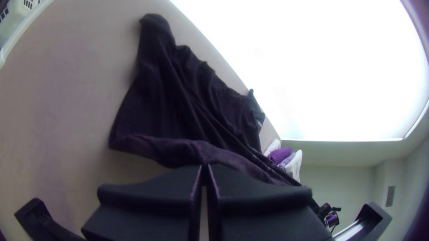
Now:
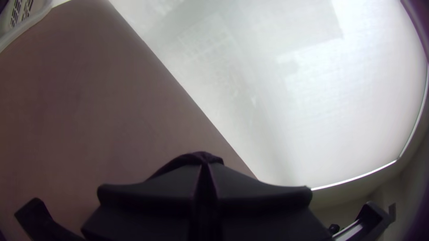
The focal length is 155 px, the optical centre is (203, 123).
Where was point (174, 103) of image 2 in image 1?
[186, 35]
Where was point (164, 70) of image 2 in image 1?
[177, 11]
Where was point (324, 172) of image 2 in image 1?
[330, 123]
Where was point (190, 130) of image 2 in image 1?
[200, 56]
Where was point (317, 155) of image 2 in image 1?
[323, 103]
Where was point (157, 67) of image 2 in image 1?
[171, 9]
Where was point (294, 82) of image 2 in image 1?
[296, 25]
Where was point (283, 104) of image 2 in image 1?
[287, 44]
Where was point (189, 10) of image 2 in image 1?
out of view
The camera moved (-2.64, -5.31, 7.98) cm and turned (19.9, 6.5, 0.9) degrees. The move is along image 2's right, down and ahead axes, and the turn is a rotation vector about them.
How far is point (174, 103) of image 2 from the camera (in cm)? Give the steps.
In image 1: (186, 35)
Lens distortion: too large to triangulate
Depth ~ 32.3 cm
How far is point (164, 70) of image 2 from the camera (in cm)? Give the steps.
In image 1: (177, 11)
Lens distortion: too large to triangulate
Depth ~ 32.1 cm
